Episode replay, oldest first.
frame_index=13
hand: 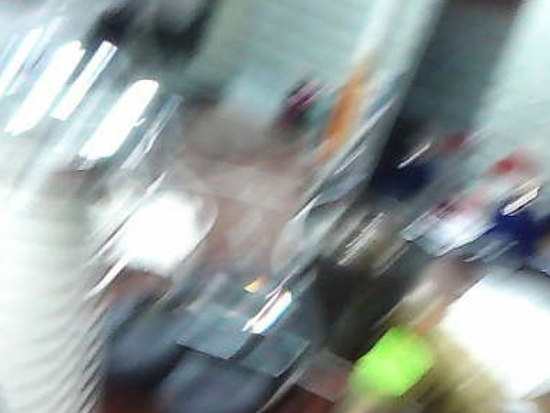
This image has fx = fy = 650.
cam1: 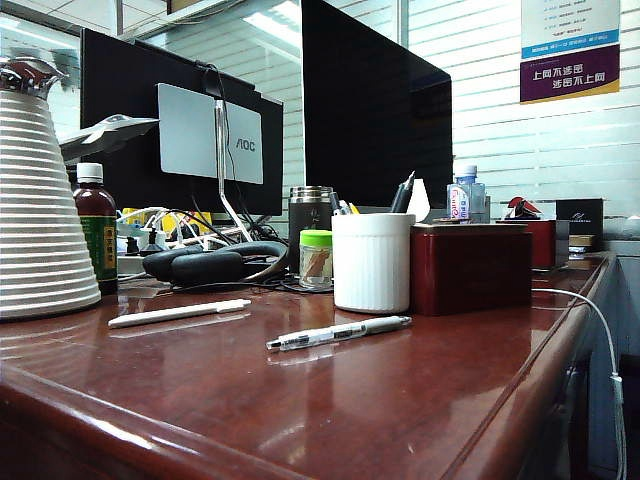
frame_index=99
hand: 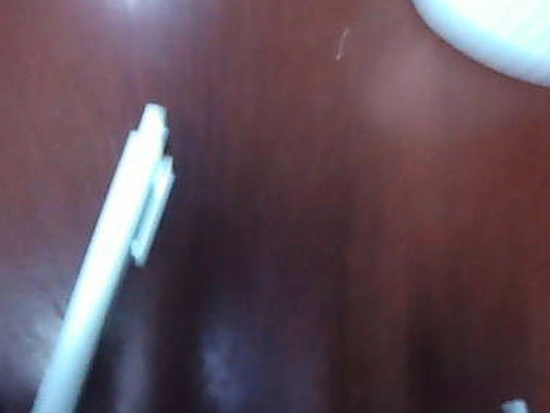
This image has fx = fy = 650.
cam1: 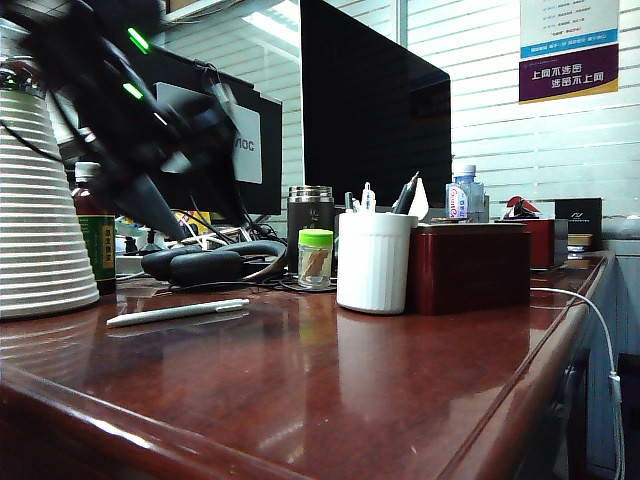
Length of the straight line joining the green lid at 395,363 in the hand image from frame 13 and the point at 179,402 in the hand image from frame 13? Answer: 20.2 centimetres.
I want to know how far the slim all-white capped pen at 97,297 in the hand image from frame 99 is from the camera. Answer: 17.9 centimetres.
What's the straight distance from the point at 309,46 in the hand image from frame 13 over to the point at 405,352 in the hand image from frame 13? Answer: 138.6 centimetres.
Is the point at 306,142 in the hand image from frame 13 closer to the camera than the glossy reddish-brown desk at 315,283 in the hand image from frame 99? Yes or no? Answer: No.
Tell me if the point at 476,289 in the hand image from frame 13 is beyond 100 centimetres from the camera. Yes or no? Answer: No.
